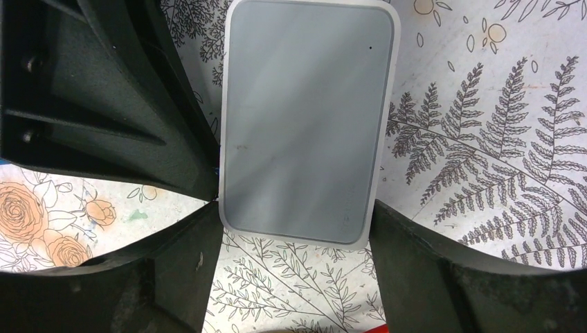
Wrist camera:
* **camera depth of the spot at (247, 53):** 12.0 cm.
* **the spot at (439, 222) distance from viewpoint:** 14.9 cm.
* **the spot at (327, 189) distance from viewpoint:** 13.0 cm.
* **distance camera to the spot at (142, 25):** 11.2 cm.
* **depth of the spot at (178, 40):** 14.7 cm.
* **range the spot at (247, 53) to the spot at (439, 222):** 12.1 cm.
